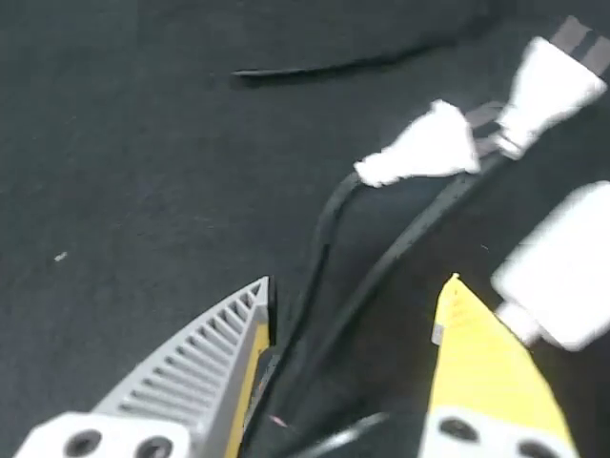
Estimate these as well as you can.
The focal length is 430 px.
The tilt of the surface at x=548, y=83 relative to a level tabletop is 10 degrees.
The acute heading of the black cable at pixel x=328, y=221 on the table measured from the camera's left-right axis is 67 degrees.
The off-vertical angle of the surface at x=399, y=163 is 64 degrees.
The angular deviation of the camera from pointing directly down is 7 degrees.
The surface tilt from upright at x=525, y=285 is 64 degrees.
